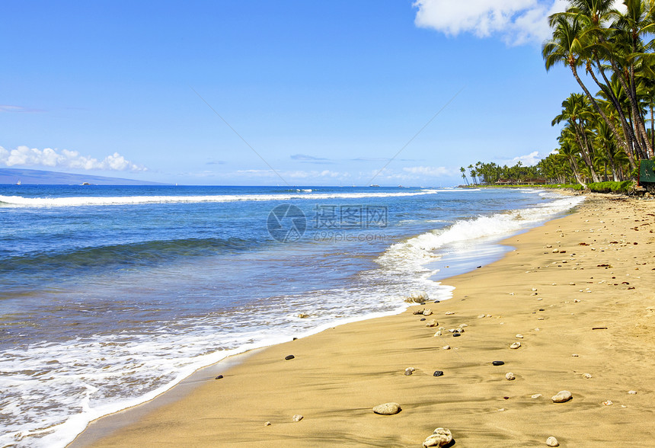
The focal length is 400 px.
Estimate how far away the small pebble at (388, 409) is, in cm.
295.9
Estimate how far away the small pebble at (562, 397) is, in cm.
288.9
